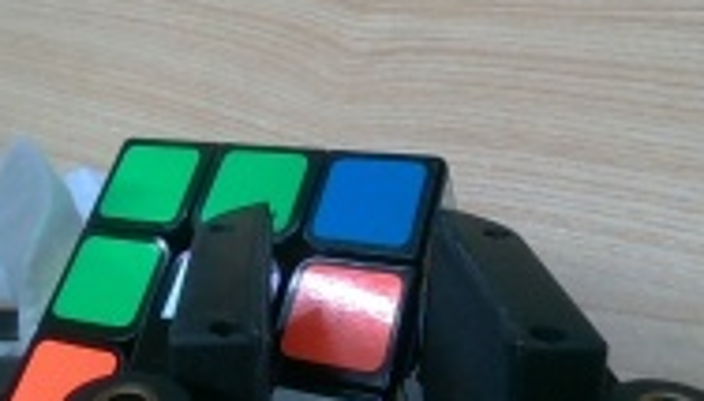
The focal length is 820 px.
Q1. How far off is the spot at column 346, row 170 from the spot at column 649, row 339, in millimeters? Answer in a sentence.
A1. The Euclidean distance from the spot at column 649, row 339 to the spot at column 346, row 170 measures 80 millimeters.

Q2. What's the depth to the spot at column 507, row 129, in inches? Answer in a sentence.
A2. The depth of the spot at column 507, row 129 is 7.5 inches.

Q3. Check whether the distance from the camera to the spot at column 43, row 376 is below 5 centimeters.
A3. No

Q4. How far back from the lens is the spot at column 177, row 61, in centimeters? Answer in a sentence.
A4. Measured from the camera, the spot at column 177, row 61 is 23.0 centimeters away.

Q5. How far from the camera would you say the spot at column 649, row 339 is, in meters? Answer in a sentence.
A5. The z-distance from the camera to the spot at column 649, row 339 is 0.156 meters.

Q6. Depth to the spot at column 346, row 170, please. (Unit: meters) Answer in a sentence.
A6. The range from the camera to the spot at column 346, row 170 is 0.108 meters.

